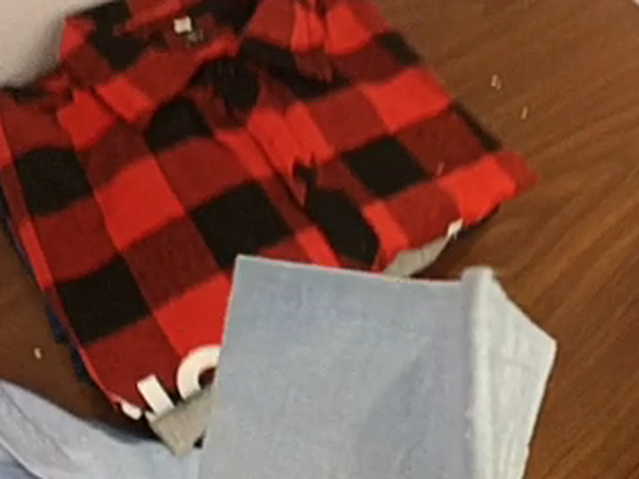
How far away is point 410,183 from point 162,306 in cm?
14.0

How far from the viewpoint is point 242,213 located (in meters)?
0.334

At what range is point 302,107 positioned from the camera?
37.2cm

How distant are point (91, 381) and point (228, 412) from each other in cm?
23.8

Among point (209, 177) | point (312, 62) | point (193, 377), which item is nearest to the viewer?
point (193, 377)

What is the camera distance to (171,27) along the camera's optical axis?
407 millimetres

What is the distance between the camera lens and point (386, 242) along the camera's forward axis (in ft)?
1.103

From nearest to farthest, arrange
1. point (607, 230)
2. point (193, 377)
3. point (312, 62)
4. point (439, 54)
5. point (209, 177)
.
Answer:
point (193, 377), point (209, 177), point (312, 62), point (607, 230), point (439, 54)

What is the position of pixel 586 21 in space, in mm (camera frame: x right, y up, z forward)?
(241, 200, 574)

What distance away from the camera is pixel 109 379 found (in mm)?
304

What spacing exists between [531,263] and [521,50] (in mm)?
205

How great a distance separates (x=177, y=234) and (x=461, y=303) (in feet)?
0.773

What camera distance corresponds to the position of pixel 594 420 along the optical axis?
0.393 meters

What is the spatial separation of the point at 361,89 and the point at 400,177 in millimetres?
63

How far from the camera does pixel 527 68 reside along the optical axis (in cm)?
53.4

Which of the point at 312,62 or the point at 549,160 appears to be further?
the point at 549,160

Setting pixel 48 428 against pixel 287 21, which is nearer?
pixel 48 428

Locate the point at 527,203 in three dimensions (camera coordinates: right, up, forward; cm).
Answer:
(14.6, 2.5, 46.9)

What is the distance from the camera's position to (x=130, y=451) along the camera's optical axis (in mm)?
325

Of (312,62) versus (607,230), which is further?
(607,230)

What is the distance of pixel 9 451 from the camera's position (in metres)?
0.325

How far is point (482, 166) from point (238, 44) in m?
0.155

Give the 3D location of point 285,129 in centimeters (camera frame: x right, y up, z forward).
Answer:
(-1.8, 5.7, 35.9)
